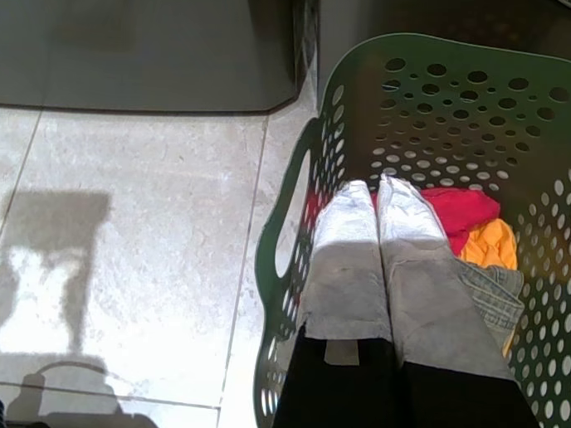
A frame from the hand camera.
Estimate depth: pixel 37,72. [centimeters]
Pixel 37,72 appears at a camera distance of 71.6 cm.
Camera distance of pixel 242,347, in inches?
The camera sees pixel 242,347 at a depth of 26.8 in.
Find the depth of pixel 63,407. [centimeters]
The range from the camera to pixel 63,407 is 66.6 cm.
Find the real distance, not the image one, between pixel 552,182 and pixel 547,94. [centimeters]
From pixel 552,182 to pixel 547,94 it is 10.8 cm.
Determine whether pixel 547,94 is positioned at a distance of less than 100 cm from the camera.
yes
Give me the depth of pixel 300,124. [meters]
From the viewpoint of this photo, pixel 300,124 is 0.790 m away.
